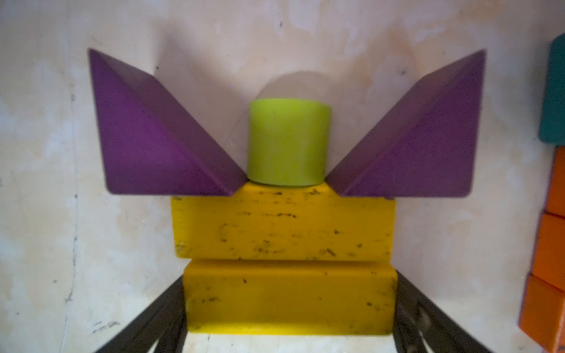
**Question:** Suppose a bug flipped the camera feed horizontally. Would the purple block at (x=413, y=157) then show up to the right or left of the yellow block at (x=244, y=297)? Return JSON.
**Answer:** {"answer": "left"}

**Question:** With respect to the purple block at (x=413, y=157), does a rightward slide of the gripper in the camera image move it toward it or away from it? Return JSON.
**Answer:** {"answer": "toward it"}

